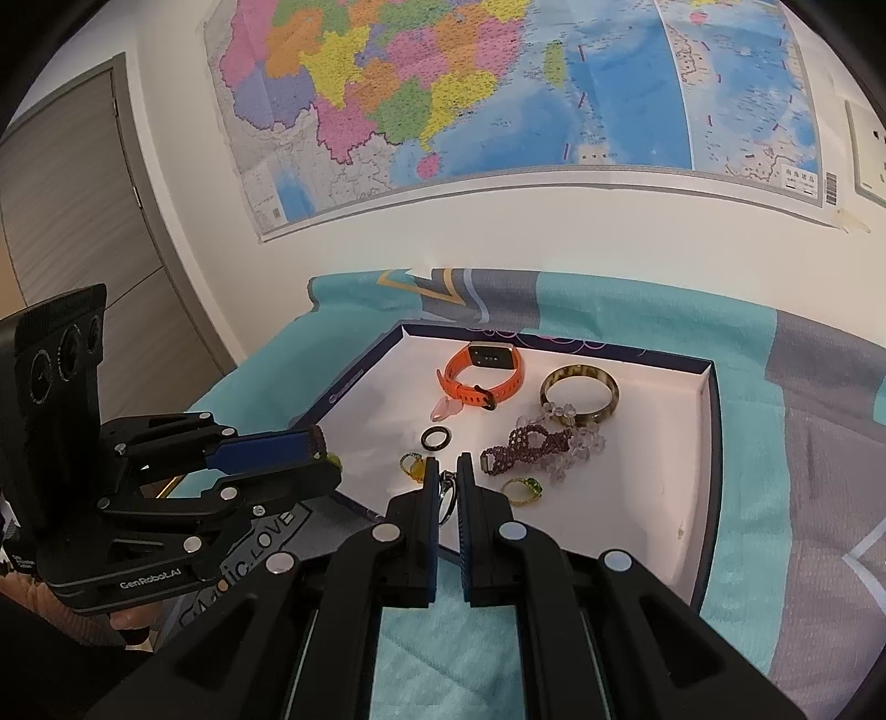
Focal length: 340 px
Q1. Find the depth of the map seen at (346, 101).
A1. Roughly 30.9 cm from the viewpoint.

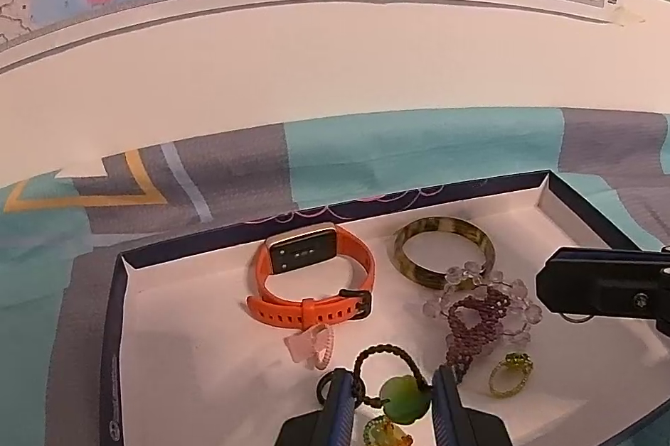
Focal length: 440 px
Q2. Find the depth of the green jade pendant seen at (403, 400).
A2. Roughly 12.6 cm from the viewpoint.

